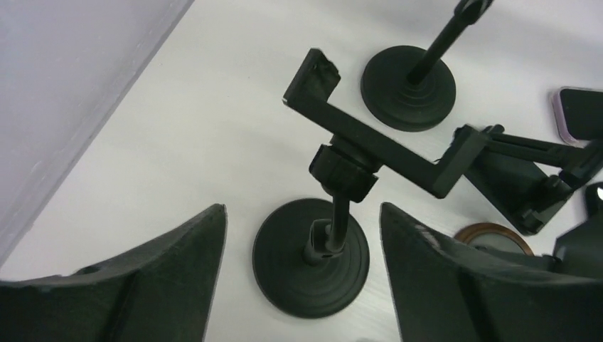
**Question:** From the viewpoint of the camera, is the phone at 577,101 to the right or left of the black round-based pole stand at 409,106?
A. right B. left
**Answer:** A. right

**Question:** Picture the gripper moving 40 cm forward the way it points: would its fingertips end up short of the black round-based pole stand at 409,106?
A. No B. Yes
**Answer:** A. No

